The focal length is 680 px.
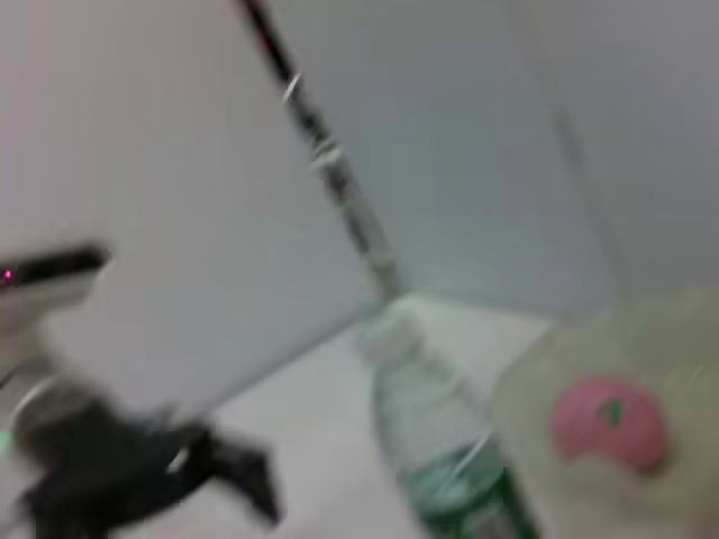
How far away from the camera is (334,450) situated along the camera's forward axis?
61.9 cm

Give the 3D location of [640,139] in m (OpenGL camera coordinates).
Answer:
(0.194, 0.093, -0.485)

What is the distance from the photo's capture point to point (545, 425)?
46.2cm

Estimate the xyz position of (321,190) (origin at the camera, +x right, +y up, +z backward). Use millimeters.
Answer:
(-59, 106, -893)

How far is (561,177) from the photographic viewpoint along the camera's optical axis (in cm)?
56.9

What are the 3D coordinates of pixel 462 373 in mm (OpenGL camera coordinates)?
(92, -99, -658)

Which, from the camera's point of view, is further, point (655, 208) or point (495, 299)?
point (495, 299)

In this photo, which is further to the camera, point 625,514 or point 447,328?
point 447,328

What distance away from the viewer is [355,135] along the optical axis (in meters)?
0.81

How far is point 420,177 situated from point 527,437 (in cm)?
37.2

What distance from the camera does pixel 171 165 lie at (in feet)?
2.62

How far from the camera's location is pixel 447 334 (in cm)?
76.5

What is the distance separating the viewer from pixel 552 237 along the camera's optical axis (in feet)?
2.04

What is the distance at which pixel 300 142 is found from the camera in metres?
0.87

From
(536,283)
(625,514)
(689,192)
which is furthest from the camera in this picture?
(536,283)

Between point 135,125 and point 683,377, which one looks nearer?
point 683,377

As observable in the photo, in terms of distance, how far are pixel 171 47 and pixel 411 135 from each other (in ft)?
1.00

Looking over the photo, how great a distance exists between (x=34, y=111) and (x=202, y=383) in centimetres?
36.0

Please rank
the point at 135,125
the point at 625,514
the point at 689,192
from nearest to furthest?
the point at 625,514 → the point at 689,192 → the point at 135,125

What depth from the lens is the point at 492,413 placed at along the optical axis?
454 millimetres

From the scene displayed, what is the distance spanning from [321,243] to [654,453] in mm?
559

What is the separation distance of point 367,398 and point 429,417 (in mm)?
363

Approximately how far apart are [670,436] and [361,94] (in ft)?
1.55
